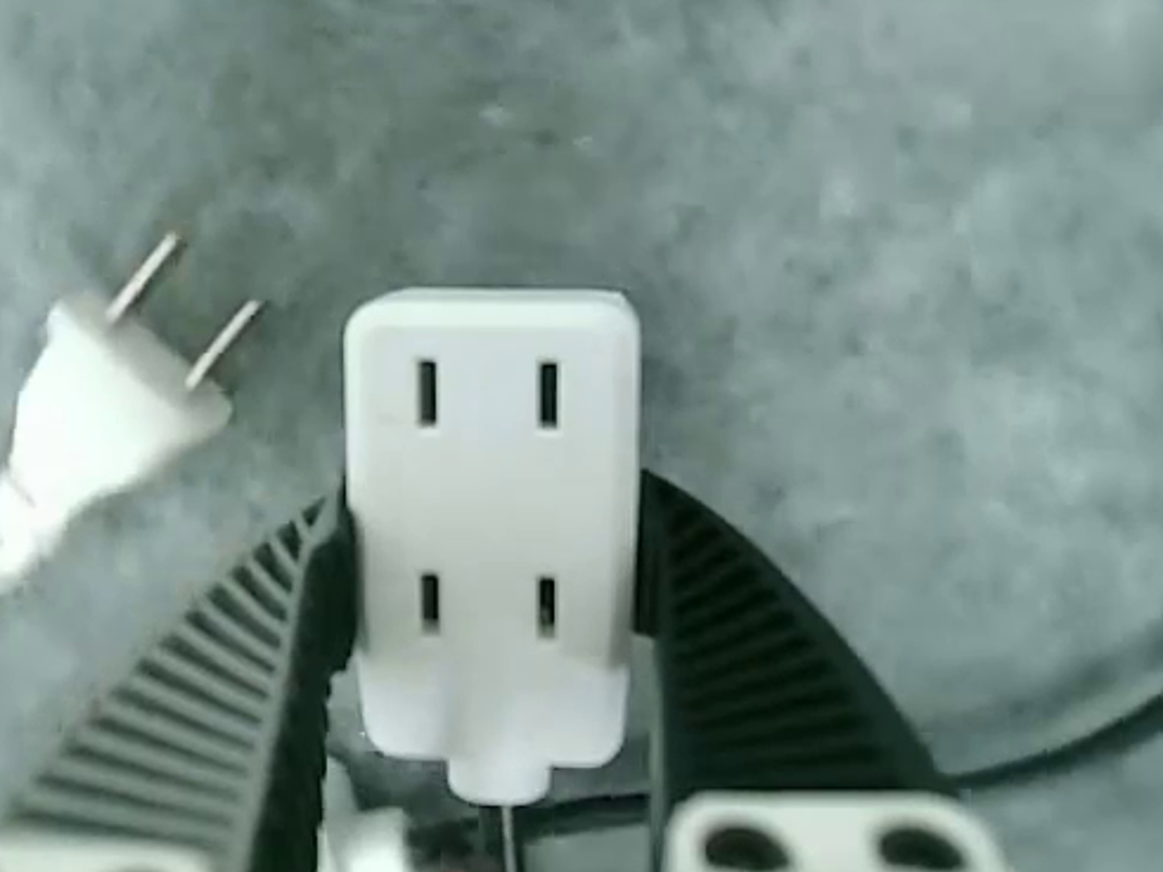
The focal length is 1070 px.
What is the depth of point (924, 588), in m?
0.13
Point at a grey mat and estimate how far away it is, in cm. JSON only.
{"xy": [896, 69], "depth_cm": 12.4}
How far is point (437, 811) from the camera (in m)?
0.14
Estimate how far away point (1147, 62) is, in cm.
12.1
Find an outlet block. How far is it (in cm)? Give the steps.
Position in the image: (489, 460)
Opposite edges: (492, 290), (492, 804)
Apparent size = 804 - 290 = 514 px
Real size ~ 5.8 cm
Depth = focal length * real size / apparent size = 1070 * 5.8 / 514 = 12.1 cm
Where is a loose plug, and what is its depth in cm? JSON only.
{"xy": [117, 411], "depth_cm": 14.3}
